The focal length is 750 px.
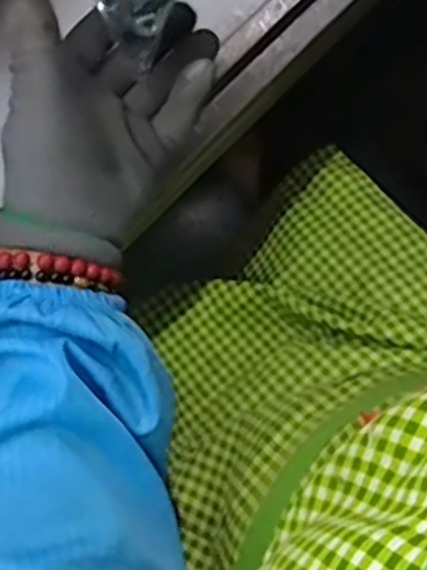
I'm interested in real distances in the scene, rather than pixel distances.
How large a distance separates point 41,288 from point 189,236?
88.7cm

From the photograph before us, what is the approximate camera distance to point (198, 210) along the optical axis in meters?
1.25

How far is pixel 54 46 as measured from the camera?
35.6cm

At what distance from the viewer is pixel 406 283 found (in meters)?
0.60

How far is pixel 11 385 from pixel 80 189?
3.87 inches

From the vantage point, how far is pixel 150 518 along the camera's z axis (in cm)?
34.6

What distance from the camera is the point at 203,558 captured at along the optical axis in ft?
1.67

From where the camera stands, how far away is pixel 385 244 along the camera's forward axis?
0.62 m

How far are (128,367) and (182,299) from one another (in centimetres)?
32.0

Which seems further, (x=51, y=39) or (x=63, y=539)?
(x=51, y=39)

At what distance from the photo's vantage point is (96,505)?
0.33 metres

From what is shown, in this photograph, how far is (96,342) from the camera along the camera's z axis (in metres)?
0.34

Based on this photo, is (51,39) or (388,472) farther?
(51,39)

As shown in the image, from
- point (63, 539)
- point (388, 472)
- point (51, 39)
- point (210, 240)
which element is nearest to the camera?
point (388, 472)

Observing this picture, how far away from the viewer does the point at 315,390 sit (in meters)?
0.50

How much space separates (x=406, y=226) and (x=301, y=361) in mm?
146

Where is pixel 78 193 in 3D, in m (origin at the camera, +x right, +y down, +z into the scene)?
(-0.066, -0.045, 0.365)

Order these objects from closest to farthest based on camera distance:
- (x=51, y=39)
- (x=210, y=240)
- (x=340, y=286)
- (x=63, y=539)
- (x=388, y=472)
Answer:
1. (x=388, y=472)
2. (x=63, y=539)
3. (x=51, y=39)
4. (x=340, y=286)
5. (x=210, y=240)

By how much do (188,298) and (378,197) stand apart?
0.610 ft

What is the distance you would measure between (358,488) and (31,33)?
0.817ft

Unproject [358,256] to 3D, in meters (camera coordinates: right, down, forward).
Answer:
(0.120, -0.024, 0.624)

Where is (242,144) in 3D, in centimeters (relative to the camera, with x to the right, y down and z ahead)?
(4.5, -21.9, 115.6)
